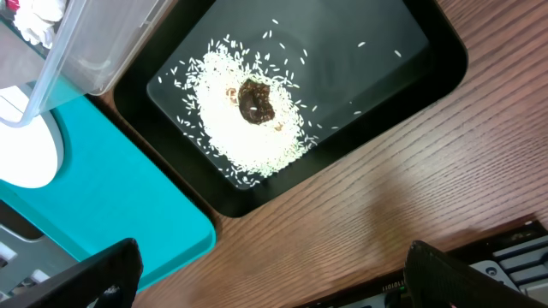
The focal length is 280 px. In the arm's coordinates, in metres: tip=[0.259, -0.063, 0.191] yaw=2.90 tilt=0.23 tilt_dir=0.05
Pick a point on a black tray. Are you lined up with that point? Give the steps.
Black tray: at (409, 80)
Going straight down, the gripper lands at: (318, 94)
Offset right in the picture ≈ 0.077 m
Offset up in the picture ≈ 0.018 m
Picture right, in the arm's axes = (cos(yaw), sin(yaw)) = (cos(2.90), sin(2.90)) = (-0.971, 0.239)
Picture up, in the arm's axes = (-sin(yaw), cos(yaw)) = (-0.239, -0.971)
Move = offset right × picture right + offset up × picture up = 0.077 × (-0.971, 0.239) + 0.018 × (-0.239, -0.971) = (-0.079, 0.001) m
Target = tip + move = (0.259, -0.063) + (-0.079, 0.001) = (0.180, -0.062) m
Distance to move = √((-0.079)² + 0.001²) = 0.079 m
Lined up (within 0.02 m)? 0.079 ≥ 0.02, so no
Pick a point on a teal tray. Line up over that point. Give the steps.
Teal tray: at (111, 200)
Going straight down, the gripper lands at: (318, 94)
Offset right in the picture ≈ -0.290 m
Offset up in the picture ≈ -0.183 m
Picture right, in the arm's axes = (cos(yaw), sin(yaw)) = (cos(2.90), sin(2.90)) = (-0.971, 0.239)
Picture up, in the arm's axes = (-sin(yaw), cos(yaw)) = (-0.239, -0.971)
Move = offset right × picture right + offset up × picture up = -0.290 × (-0.971, 0.239) + (-0.183) × (-0.239, -0.971) = (0.325, 0.108) m
Target = tip + move = (0.259, -0.063) + (0.325, 0.108) = (0.584, 0.045) m
Distance to move = √(0.325² + 0.108²) = 0.342 m
Lined up already (within 0.02 m)? 0.342 ≥ 0.02, so no
